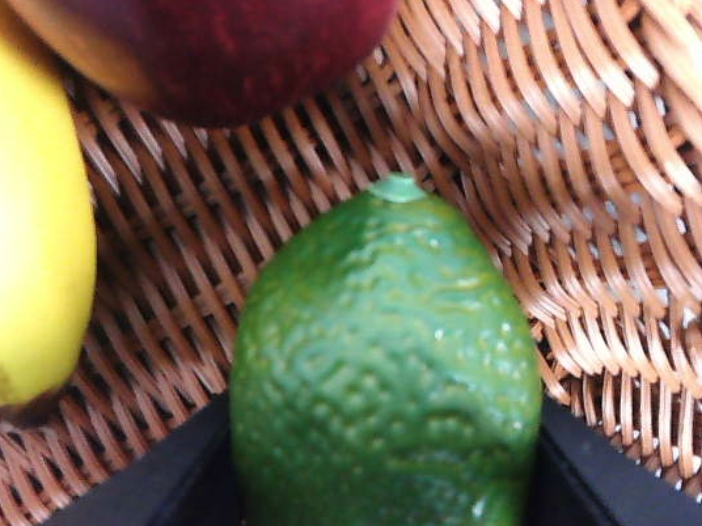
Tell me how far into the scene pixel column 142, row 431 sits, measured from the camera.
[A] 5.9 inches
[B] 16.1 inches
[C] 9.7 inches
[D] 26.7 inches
[A]
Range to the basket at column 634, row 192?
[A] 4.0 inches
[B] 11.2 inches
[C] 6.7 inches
[A]
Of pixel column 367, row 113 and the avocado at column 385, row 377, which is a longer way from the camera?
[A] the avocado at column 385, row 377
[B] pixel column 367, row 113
[B]
